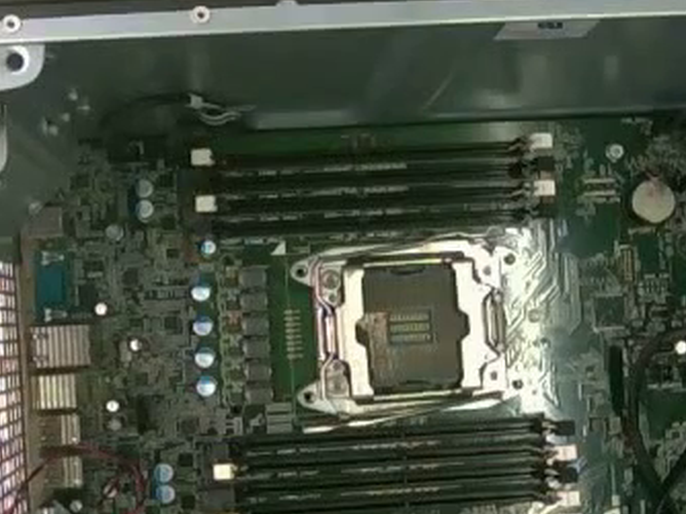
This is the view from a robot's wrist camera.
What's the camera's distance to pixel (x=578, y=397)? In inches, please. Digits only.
14.6
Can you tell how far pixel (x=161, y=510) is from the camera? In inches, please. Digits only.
13.6
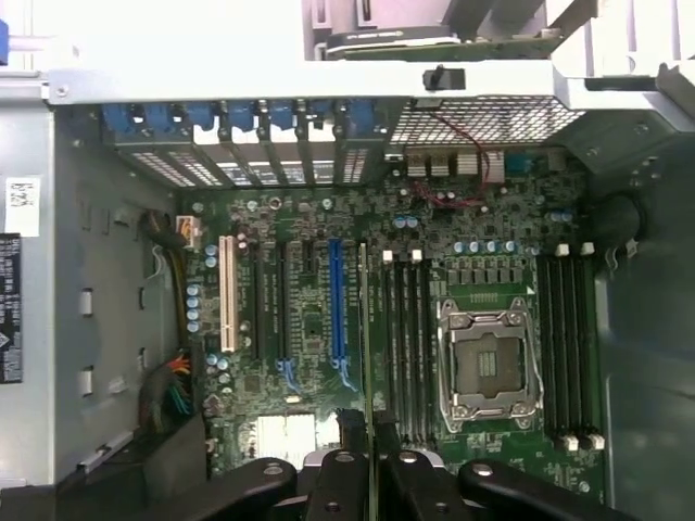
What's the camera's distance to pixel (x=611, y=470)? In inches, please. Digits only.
12.9
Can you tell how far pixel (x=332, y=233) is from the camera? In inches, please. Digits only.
13.2
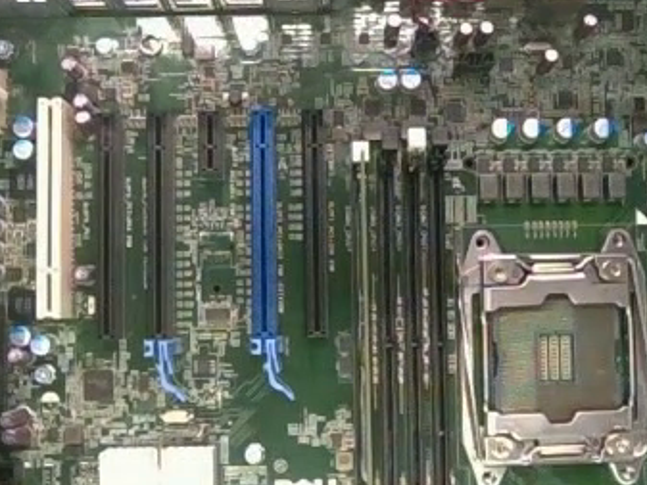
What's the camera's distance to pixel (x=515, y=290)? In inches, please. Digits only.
11.7
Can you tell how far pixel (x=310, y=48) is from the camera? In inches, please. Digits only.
12.3
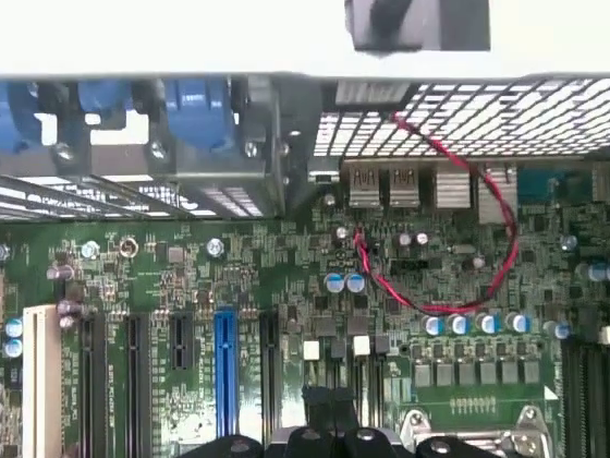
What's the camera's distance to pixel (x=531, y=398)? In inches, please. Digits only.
7.9
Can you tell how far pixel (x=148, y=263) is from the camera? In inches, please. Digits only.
7.9
